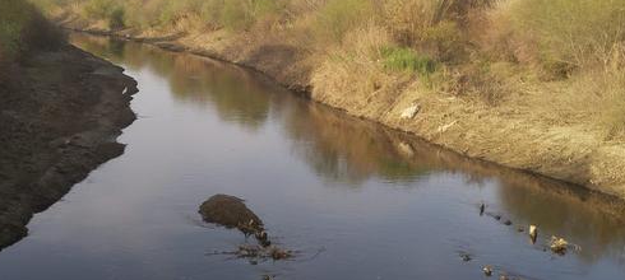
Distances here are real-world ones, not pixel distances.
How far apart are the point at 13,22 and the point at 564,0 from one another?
1242 inches

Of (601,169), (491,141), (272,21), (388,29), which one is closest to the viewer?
(601,169)

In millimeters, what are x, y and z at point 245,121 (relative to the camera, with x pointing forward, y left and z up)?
(37487, 3471, 951)

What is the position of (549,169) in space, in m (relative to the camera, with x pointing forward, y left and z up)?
(27.85, -8.63, -1.11)

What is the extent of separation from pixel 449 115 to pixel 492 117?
219cm

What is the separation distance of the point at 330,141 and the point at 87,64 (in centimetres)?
2746

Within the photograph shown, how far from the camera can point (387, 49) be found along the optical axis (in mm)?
41277

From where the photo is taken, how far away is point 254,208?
863 inches

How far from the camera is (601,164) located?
2634 centimetres

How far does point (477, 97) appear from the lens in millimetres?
35475

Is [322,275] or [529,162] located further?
[529,162]

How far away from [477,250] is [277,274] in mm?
5737

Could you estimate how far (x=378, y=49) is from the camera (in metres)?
41.5

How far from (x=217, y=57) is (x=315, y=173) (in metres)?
44.9

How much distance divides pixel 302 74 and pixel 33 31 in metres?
19.7

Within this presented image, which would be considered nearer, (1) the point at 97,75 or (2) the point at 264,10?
(1) the point at 97,75

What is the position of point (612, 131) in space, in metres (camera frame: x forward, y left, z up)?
(27.47, -10.72, 0.29)

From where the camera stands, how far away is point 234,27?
242 feet

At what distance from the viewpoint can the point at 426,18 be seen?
43.5m

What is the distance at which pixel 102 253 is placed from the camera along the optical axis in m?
17.6

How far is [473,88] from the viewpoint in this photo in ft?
120

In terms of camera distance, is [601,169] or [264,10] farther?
[264,10]

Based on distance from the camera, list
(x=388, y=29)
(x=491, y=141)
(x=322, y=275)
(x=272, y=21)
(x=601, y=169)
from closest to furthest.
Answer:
(x=322, y=275) → (x=601, y=169) → (x=491, y=141) → (x=388, y=29) → (x=272, y=21)
